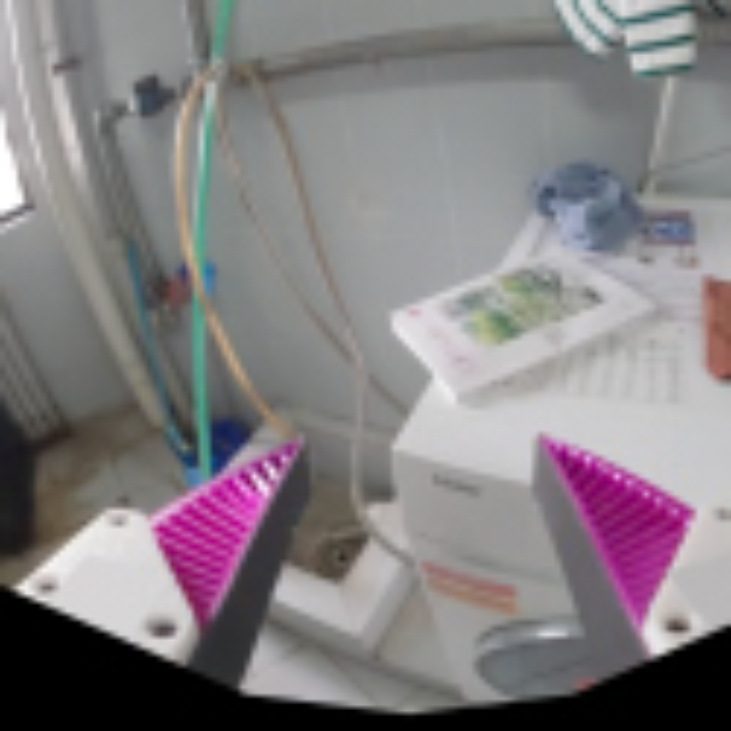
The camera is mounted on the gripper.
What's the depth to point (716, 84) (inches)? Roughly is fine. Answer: 22
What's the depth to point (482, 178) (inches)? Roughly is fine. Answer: 34
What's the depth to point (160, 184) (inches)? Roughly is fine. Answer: 55
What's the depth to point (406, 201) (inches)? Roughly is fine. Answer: 38
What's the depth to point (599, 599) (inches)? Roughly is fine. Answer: 4
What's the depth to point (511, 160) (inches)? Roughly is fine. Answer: 32
